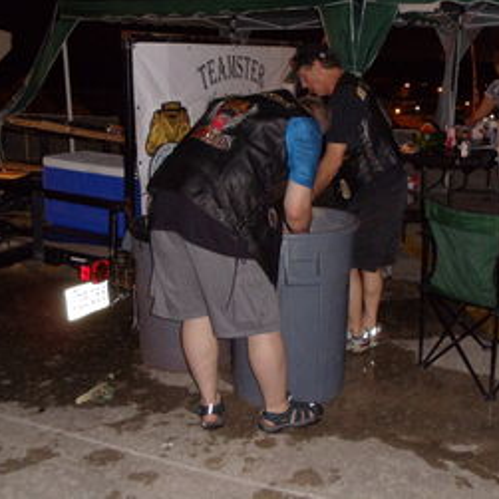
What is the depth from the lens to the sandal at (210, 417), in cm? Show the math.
Edges: (210, 403), (210, 430)
Actual size across the view ~ 11.8 cm
Apparent size = 430 - 403 = 27 px
Focal length ~ 1010 px
Distance = focal length * actual size / apparent size = 1010 * 11.8 / 27 = 441.4 cm
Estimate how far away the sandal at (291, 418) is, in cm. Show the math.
Edges: (259, 422), (323, 407)
Actual size across the view ~ 28.9 cm
Apparent size = sqrt((323 - 259)**2 + (422 - 407)**2) = 66 px
Distance = focal length * actual size / apparent size = 1010 * 28.9 / 66 = 442.3 cm
